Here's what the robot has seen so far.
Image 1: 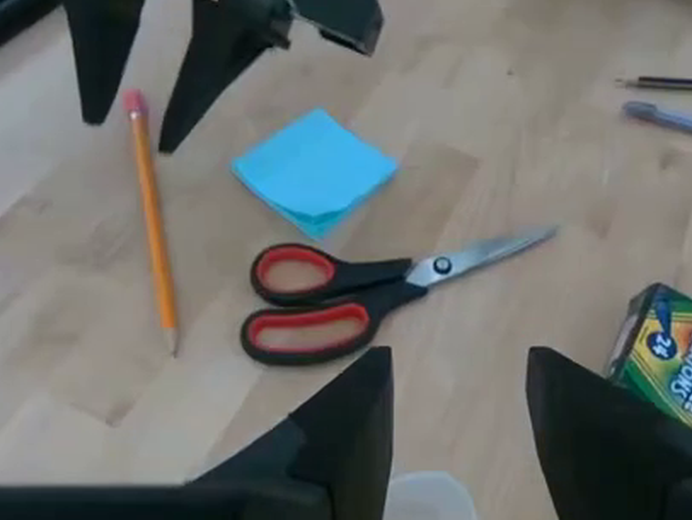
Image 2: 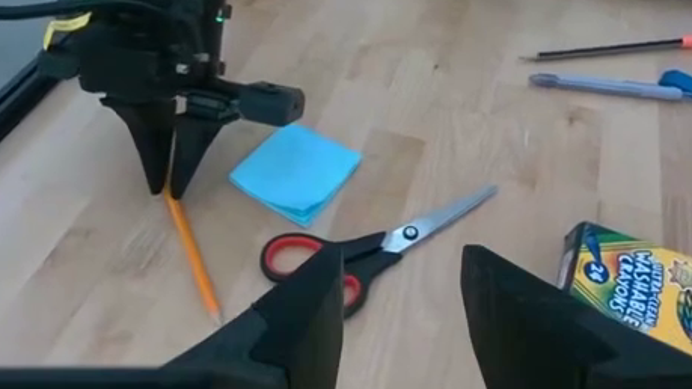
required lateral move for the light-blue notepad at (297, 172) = left
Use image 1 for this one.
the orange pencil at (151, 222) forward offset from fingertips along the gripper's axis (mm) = 215
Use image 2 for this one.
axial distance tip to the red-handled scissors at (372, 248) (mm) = 212
